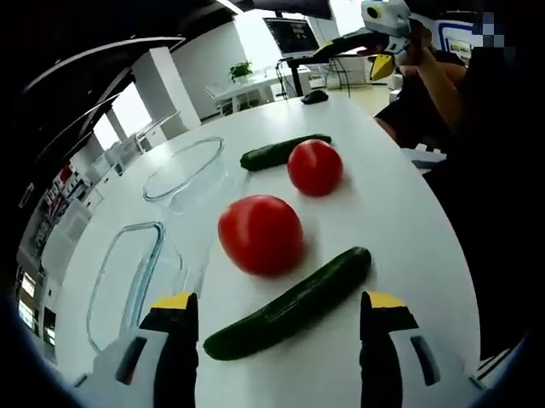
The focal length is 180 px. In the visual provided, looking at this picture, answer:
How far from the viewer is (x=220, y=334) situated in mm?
110

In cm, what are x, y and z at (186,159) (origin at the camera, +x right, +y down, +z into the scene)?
(-18.8, -9.7, 32.2)

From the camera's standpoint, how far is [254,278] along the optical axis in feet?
0.546

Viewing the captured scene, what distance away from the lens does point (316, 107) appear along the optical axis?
0.463 m

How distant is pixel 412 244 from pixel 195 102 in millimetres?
5202

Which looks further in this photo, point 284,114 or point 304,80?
point 304,80

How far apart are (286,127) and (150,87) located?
13.793 feet

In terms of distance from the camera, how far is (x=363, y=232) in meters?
0.167

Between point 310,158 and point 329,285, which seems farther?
point 310,158

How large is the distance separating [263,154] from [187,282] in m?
0.214

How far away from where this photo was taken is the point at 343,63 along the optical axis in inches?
118.91

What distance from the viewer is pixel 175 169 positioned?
12.33 inches

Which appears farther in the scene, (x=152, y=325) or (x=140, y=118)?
(x=140, y=118)

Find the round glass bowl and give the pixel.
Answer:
(186,173)

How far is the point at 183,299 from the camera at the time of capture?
83 millimetres

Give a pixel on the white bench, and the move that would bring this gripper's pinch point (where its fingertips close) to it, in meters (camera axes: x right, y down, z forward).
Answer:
[399, 221], offset (0.132, -0.035, 0.037)

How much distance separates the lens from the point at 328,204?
0.205 meters

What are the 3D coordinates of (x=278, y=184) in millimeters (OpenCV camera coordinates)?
(0, -33, 256)

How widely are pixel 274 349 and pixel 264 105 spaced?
2.404ft
